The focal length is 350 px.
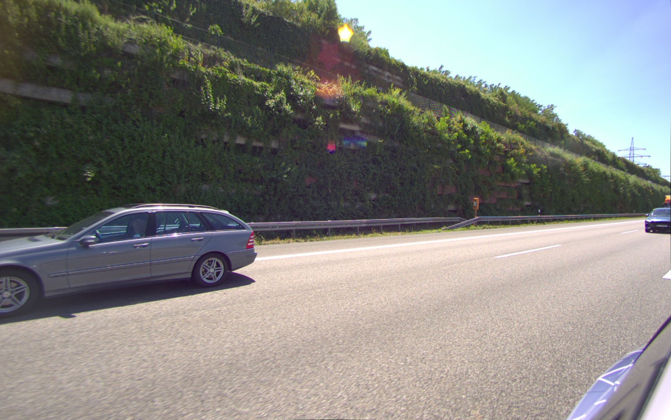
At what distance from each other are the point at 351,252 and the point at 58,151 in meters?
10.5

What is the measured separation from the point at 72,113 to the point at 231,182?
6.32 metres

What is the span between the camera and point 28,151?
437 inches

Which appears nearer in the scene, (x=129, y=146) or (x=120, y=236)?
(x=120, y=236)

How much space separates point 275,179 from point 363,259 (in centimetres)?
886

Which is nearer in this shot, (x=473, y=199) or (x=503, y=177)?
(x=473, y=199)

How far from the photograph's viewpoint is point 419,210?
24.8m

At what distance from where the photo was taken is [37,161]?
1154cm

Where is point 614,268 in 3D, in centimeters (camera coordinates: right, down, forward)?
(696, 147, 850)

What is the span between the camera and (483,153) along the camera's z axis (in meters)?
33.0

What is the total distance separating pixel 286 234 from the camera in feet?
54.5

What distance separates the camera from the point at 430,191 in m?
25.6

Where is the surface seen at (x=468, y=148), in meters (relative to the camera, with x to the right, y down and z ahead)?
(11.35, -4.53, 28.72)

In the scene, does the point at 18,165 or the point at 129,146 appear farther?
the point at 129,146

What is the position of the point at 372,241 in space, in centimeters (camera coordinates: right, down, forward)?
(168, 139, 1416)

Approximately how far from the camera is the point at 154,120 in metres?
13.8

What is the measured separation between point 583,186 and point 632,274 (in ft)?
176

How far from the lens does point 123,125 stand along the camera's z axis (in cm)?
1314

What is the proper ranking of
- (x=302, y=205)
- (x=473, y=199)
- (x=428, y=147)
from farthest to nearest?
(x=473, y=199), (x=428, y=147), (x=302, y=205)

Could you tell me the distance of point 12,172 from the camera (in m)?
11.0

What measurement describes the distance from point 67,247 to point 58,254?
0.14 meters

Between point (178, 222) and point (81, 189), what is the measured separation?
8.74 metres

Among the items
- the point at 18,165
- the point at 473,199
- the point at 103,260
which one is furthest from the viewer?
the point at 473,199
